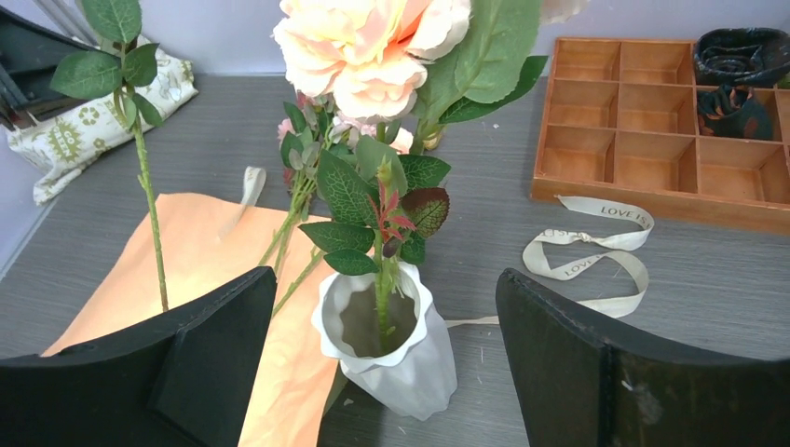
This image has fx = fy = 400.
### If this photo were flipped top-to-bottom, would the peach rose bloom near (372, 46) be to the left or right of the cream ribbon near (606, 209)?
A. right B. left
B

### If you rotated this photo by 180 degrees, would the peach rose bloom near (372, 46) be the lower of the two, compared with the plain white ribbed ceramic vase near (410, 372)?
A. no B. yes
B

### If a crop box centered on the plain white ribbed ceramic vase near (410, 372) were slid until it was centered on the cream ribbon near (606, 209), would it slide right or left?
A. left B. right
B

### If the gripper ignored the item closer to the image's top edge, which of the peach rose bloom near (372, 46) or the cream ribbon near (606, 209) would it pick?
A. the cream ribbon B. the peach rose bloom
A

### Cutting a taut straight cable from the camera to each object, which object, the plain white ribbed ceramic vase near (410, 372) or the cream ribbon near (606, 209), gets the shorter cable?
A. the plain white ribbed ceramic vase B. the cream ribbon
A

